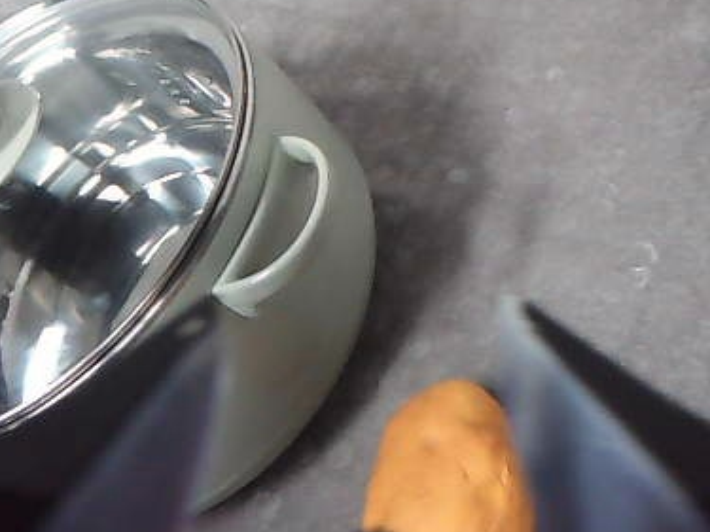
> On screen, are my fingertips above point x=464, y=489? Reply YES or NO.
YES
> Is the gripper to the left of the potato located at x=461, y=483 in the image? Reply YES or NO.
YES
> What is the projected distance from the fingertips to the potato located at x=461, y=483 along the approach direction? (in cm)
13 cm
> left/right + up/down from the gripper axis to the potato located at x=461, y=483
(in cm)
right: 4 cm; down: 15 cm
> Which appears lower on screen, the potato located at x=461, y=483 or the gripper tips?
the potato located at x=461, y=483
